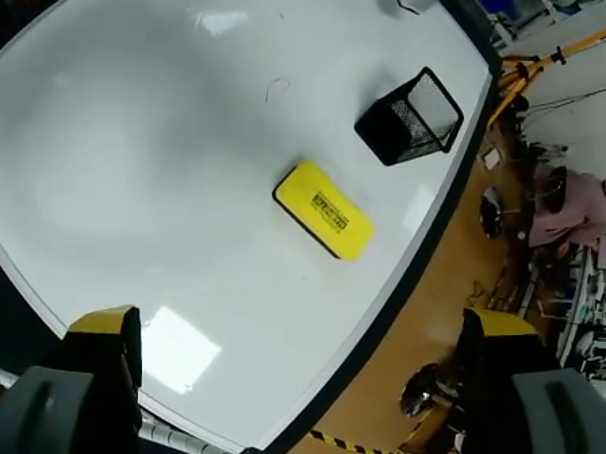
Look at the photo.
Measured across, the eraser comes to 54 mm.
